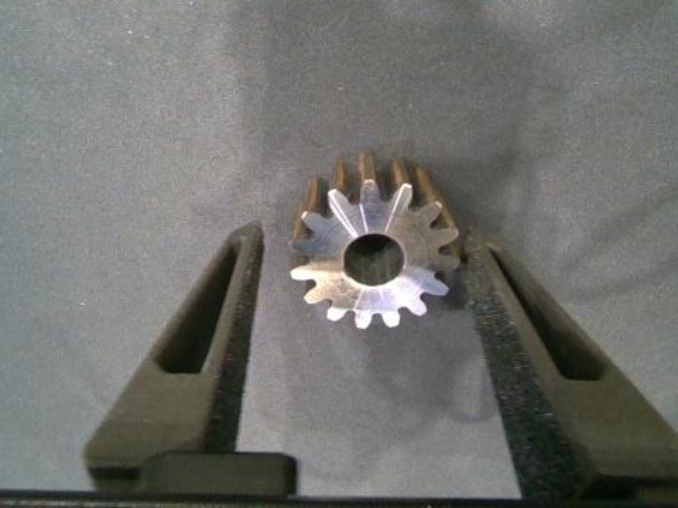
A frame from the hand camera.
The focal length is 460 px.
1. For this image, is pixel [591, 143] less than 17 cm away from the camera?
yes
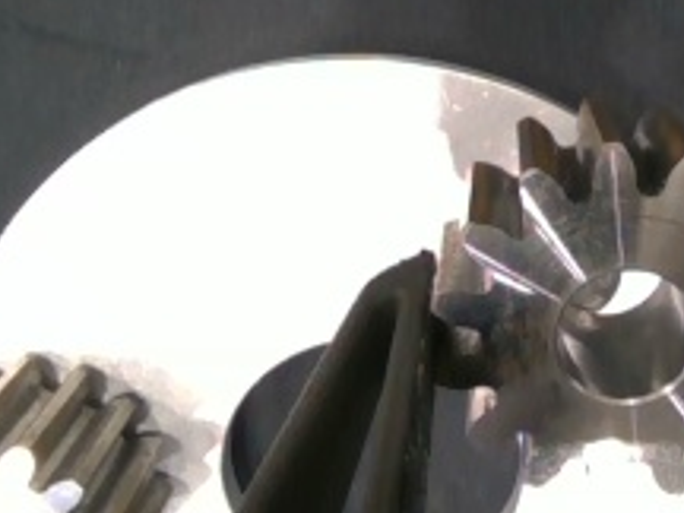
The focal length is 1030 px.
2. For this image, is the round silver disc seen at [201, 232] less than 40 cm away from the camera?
yes
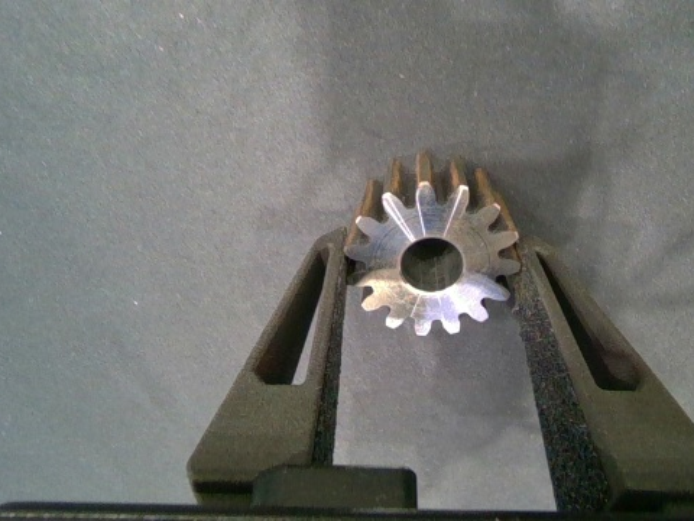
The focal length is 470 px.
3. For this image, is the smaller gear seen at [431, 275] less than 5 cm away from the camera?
no
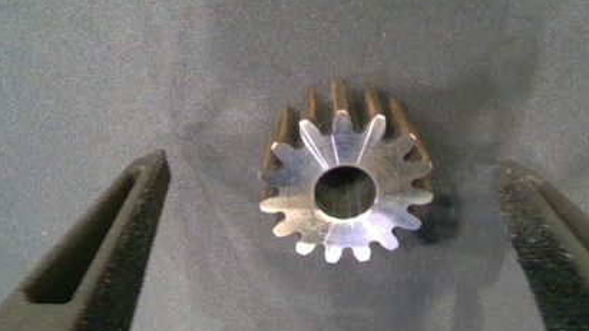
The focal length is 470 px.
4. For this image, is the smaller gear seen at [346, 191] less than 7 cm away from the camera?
no
